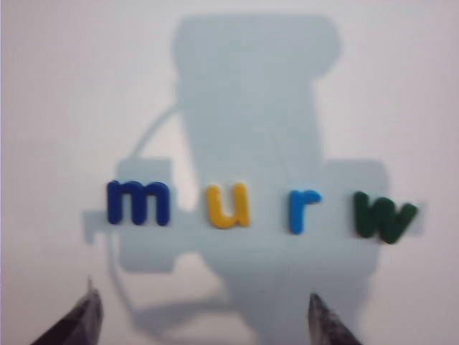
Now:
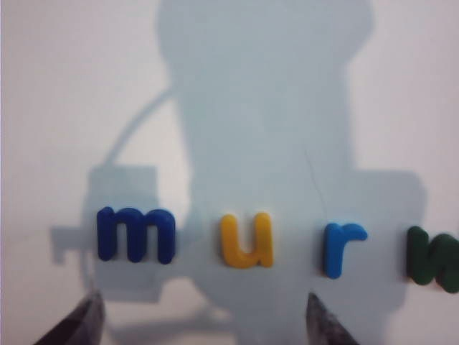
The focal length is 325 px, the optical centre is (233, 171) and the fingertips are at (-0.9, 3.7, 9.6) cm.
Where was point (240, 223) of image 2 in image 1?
[222, 192]
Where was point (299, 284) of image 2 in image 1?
[270, 240]
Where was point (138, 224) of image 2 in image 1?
[140, 193]
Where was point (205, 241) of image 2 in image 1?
[197, 209]
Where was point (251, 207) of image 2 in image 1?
[231, 179]
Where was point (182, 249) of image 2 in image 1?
[178, 214]
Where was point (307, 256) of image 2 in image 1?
[276, 217]
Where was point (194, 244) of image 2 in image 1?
[186, 210]
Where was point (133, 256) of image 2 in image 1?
[137, 220]
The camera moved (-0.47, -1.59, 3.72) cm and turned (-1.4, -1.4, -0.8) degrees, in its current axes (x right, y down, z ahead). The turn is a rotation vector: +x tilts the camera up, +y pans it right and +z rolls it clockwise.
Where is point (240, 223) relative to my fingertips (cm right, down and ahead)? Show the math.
In image 1: (222, 192)
Lens distortion: small
Corrected for the turn = (222, 192) rotated by (1.4, 1.4, 0.8) degrees = (230, 184)
Disparity in y = 184 − 223 = -39 px
Pixels from centre = 184 − 171 = 13 px
Depth = (focal length × move down − pixels from centre × move ahead) / disparity = (325 × (-1.59) − 13 × 3.72) / (-39) = (-516.75 − 48.36) / (-39) = -565.11 / (-39) = 14.5 cm
Right of the camera = (x − centre x) × depth / focal length = (240 − 233) × 14.5 / 325 = 0.3 cm
Down from the camera = (y − centre y) × depth / focal length = (223 − 171) × 14.5 / 325 = 2.3 cm
From the fingertips = (right, down, depth) − fingertips = (0.3, 2.3, 14.5) − (-0.9, 3.7, 9.6) = (1.2, -1.4, 4.9) cm
Is that point where the fingertips would close? no
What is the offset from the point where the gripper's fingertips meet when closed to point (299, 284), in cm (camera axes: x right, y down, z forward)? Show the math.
In image 1: (270, 240)
Lens distortion: small
Corrected for the turn = (270, 240) rotated by (1.4, 1.4, 0.8) degrees = (277, 233)
Disparity in y = 233 − 284 = -51 px
Pixels from centre = 233 − 171 = 62 px
Depth = (focal length × move down − pixels from centre × move ahead) / disparity = (325 × (-1.59) − 62 × 3.72) / (-51) = (-516.75 − 230.64) / (-51) = -747.39 / (-51) = 14.7 cm
Right of the camera = (x − centre x) × depth / focal length = (299 − 233) × 14.7 / 325 = 3.0 cm
Down from the camera = (y − centre y) × depth / focal length = (284 − 171) × 14.7 / 325 = 5.1 cm
From the fingertips = (right, down, depth) − fingertips = (3.0, 5.1, 14.7) − (-0.9, 3.7, 9.6) = (3.9, 1.4, 5.1) cm
Is that point where the fingertips would close? no
